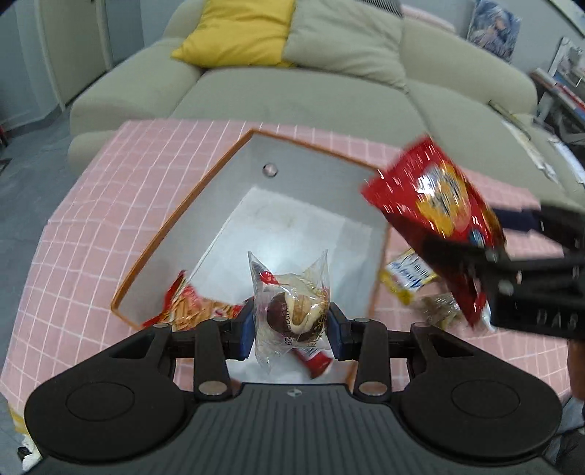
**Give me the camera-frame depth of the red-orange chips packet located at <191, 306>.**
0.267 meters

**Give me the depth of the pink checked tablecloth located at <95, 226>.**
0.367 meters

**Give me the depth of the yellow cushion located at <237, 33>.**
0.699 meters

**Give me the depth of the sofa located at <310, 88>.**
0.686 meters

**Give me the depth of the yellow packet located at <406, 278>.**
0.361 meters

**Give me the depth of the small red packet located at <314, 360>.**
0.291 meters

